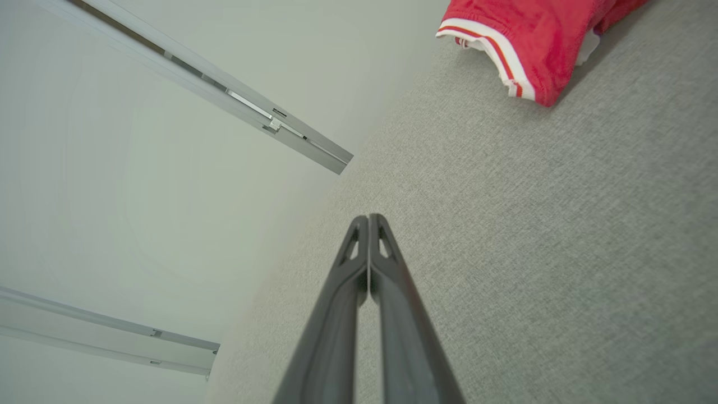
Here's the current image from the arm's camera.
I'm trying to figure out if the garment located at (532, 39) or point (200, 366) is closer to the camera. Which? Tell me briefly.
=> Should be the garment located at (532, 39).
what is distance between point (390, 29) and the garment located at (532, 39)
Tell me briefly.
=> 528 millimeters or so.
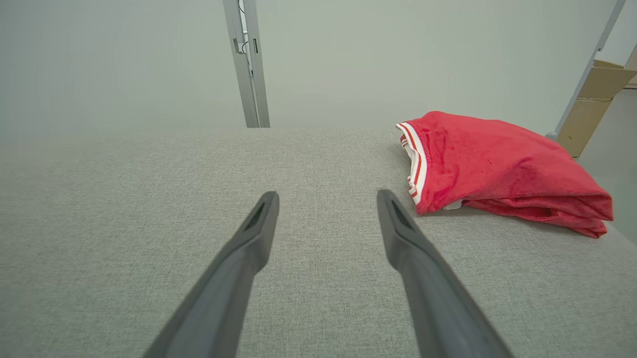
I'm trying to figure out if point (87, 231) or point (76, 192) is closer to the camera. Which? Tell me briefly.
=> Should be point (87, 231).
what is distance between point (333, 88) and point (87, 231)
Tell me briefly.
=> 651 millimeters or so.
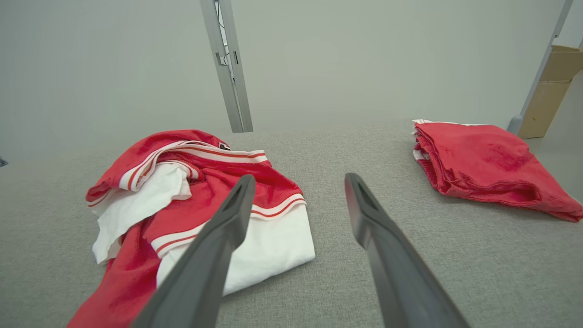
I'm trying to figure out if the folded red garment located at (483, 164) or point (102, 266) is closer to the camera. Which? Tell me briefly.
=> Should be point (102, 266).
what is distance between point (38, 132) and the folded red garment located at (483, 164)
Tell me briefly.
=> 1300 millimeters or so.
